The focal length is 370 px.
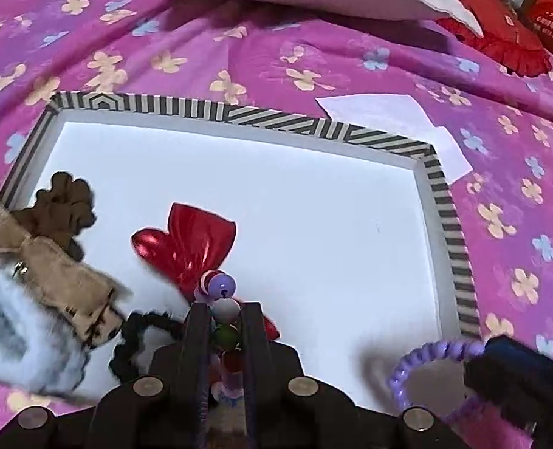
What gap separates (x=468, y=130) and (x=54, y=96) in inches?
17.65

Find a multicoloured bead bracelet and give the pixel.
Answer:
(222, 297)

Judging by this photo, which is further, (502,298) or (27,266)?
(502,298)

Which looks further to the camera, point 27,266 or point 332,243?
point 332,243

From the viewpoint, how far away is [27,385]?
0.146 meters

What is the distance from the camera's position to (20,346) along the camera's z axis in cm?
15.1

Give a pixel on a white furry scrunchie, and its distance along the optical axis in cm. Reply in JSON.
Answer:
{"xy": [15, 339], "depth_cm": 15.3}

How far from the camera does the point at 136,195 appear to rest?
263 mm

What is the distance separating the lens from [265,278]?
0.251 meters

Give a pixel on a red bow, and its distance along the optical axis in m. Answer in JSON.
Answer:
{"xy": [191, 245], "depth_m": 0.232}

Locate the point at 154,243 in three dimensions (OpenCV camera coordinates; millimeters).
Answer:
(-75, 12, 220)

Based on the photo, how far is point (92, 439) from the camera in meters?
0.058

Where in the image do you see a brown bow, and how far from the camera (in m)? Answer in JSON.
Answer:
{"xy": [33, 248], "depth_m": 0.181}

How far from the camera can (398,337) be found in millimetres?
249

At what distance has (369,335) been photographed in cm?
24.5

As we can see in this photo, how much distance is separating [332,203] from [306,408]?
0.233 m

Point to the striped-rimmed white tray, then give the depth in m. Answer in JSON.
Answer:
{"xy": [449, 206], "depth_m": 0.280}

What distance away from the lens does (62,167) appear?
261 millimetres

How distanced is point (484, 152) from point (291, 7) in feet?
1.037

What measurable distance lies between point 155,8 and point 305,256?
1.183ft

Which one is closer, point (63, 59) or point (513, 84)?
point (63, 59)

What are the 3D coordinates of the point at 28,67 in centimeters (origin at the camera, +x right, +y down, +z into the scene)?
(-25.1, -16.5, 29.8)
